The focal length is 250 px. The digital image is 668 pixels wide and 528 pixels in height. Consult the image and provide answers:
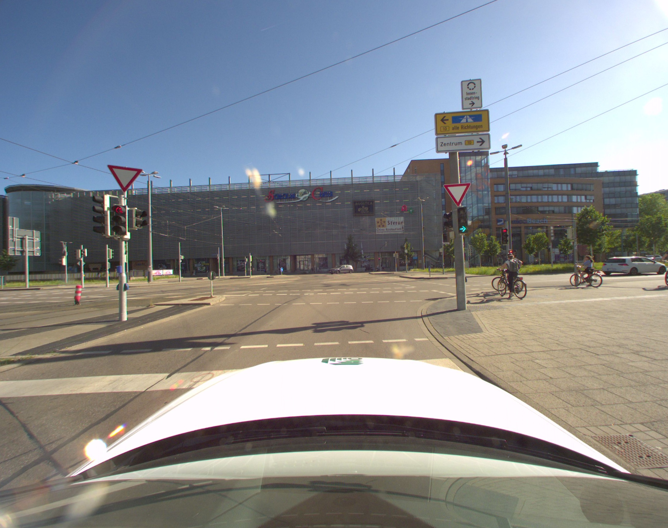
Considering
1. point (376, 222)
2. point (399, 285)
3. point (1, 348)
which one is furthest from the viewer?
point (376, 222)

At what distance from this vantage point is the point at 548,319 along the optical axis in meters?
5.88

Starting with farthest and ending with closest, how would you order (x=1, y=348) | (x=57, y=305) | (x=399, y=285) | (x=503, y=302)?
(x=399, y=285) > (x=57, y=305) > (x=503, y=302) > (x=1, y=348)

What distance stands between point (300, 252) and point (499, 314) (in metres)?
58.3

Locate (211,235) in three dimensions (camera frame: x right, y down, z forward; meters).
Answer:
(-32.93, -6.90, 64.49)

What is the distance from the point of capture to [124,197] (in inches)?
280

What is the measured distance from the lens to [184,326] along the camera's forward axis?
639cm

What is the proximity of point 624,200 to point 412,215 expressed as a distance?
66.4 metres

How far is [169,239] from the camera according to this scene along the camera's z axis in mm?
65115

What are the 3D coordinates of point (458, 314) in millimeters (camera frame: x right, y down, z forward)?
(3463, 1472, 7213)

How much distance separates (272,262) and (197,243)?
20.1 m

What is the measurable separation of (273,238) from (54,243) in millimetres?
60110

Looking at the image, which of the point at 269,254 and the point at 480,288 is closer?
the point at 480,288

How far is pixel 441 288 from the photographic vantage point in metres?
14.5

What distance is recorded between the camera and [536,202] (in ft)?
219

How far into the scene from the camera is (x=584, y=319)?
573 centimetres

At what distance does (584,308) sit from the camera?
695cm

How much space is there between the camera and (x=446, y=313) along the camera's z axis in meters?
7.42

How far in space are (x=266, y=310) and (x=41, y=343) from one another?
494 cm

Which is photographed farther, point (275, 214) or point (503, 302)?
point (275, 214)

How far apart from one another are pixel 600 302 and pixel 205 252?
71648 mm

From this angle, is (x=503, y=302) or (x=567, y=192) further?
(x=567, y=192)

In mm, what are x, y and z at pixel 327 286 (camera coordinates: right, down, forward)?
(-728, 1581, 16862)
